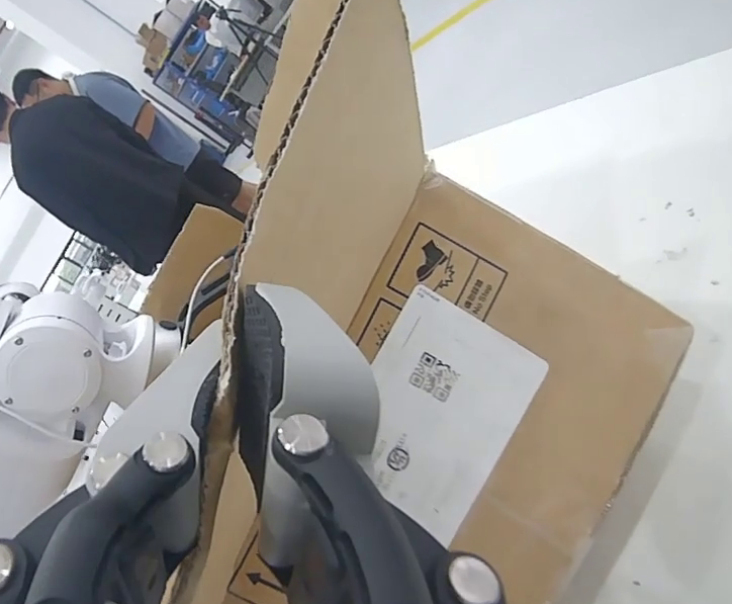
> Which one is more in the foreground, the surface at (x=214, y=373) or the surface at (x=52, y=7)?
The surface at (x=214, y=373), I think.
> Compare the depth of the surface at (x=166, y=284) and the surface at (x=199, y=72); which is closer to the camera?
Should be the surface at (x=166, y=284).
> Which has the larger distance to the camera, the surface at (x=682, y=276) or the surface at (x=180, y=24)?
The surface at (x=180, y=24) is the farther one.
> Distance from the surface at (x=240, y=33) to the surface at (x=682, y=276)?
They're about 4.9 m apart.
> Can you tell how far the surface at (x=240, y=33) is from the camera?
4.4 m, roughly.
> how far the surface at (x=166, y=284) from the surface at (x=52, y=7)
Looks like 5.0 m.
